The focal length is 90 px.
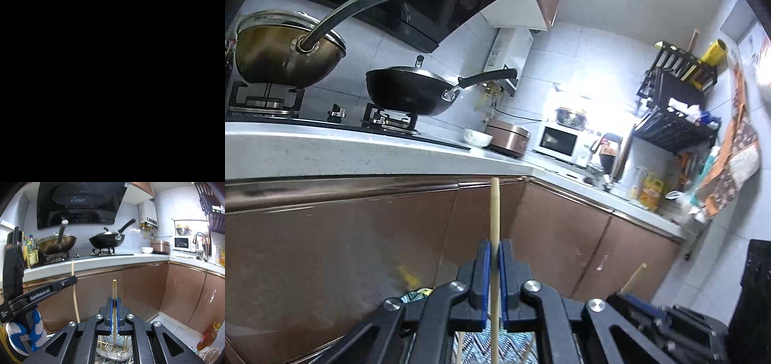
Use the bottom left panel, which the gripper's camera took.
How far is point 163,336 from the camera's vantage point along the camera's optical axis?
0.052 m

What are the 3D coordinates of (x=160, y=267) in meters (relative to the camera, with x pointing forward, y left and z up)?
(0.716, -0.422, 0.095)

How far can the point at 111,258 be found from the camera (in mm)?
439

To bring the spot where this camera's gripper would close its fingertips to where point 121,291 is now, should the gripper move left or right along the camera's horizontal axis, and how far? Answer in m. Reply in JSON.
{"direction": "right", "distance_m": 0.042}

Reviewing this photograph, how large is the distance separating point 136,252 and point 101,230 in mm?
628

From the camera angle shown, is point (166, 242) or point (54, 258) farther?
point (166, 242)

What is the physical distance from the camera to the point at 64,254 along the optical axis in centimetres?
59.5

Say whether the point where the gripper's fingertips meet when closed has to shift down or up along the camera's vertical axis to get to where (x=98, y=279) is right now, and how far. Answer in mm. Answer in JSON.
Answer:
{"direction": "up", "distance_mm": 26}

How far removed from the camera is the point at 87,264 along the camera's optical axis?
38.4 centimetres

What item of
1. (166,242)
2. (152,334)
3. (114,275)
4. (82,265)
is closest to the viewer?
(152,334)

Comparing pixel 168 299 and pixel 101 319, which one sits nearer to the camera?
pixel 101 319

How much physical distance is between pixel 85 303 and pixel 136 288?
0.367 metres

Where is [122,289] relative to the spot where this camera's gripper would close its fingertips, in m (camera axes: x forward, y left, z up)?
(0.415, -0.052, -0.040)

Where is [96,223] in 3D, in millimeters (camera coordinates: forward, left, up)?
(845, 208, 626)

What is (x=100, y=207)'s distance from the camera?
663 mm

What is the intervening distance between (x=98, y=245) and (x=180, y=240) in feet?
4.037

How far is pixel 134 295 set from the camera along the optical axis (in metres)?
0.619

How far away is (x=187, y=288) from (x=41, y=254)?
4.806 ft

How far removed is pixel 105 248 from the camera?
696 mm

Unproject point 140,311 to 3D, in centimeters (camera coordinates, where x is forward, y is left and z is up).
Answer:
(72.2, -23.3, -31.3)

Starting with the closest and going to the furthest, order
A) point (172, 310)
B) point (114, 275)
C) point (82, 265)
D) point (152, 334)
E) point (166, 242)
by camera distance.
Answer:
point (152, 334)
point (82, 265)
point (114, 275)
point (172, 310)
point (166, 242)

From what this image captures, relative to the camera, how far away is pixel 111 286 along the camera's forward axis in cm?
49.3

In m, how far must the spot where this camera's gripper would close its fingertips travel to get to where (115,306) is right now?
0.013

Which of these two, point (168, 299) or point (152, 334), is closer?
point (152, 334)

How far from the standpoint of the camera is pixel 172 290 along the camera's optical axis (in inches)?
31.61

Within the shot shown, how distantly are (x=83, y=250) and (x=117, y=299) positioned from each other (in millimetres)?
910

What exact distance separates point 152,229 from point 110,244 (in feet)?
3.591
